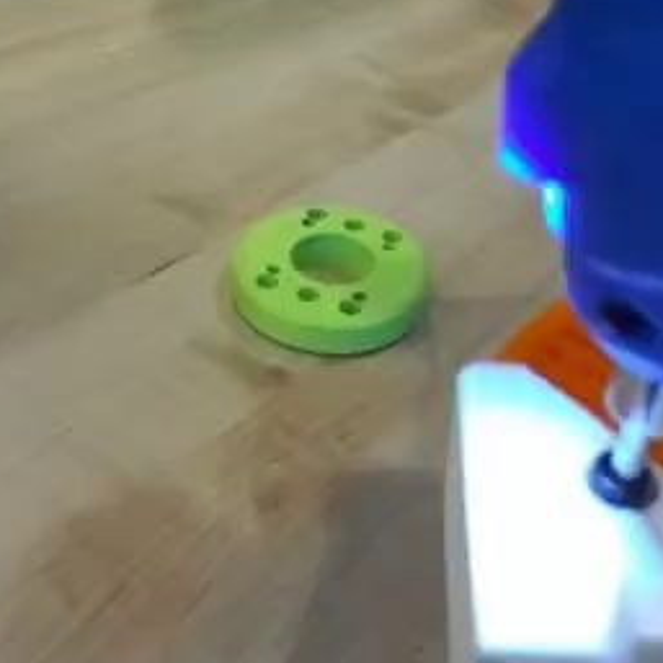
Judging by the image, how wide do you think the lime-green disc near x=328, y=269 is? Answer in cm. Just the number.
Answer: 8.7
